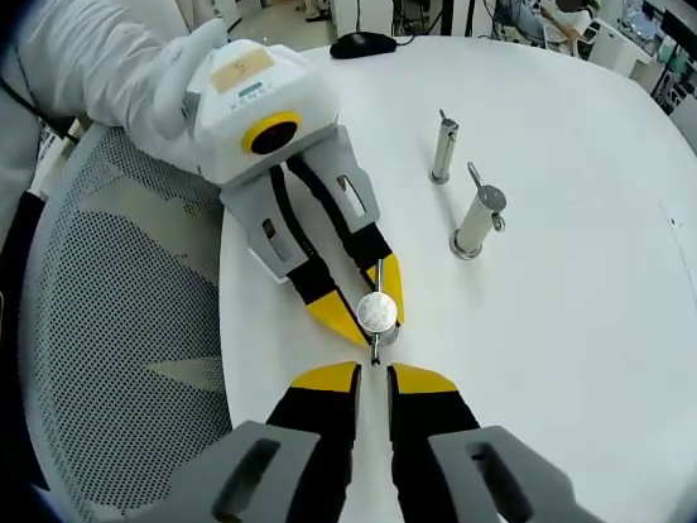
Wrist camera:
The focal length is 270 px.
Q: how much behind the surface at column 244, row 143 is the surface at column 333, row 250
(Unit: millimetres) No need to be exact. Say it as you would aloud.
A: one hundred sixteen millimetres
Q: The surface at column 212, row 171: how much farther than the surface at column 279, row 57? (Unit: millimetres) No need to be exact. Say it as you would aloud.
A: twenty-five millimetres
Q: The surface at column 427, row 394 is it farther from camera than the surface at column 519, row 336?
A: no
Q: How far off is the surface at column 244, row 143 from the surface at column 519, row 336? (Unit: millimetres) No need to be exact. Say it as you would aloud.
A: two hundred nine millimetres
